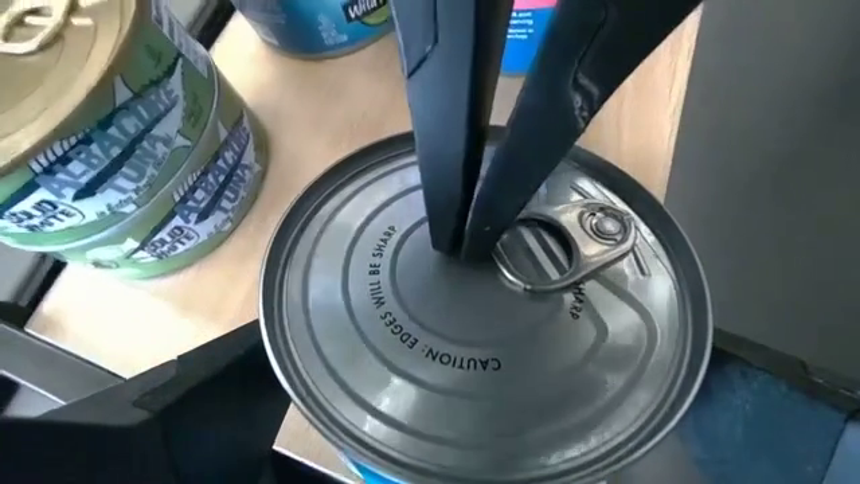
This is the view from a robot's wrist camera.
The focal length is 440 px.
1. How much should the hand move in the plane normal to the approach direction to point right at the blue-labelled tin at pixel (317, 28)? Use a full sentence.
The alignment correction needed for the blue-labelled tin at pixel (317, 28) in the gripper's frame is 5.6 cm to the left and 7.8 cm up.
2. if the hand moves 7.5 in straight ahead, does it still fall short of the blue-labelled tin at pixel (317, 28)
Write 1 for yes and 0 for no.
0
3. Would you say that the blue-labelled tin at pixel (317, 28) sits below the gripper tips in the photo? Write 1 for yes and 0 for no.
0.
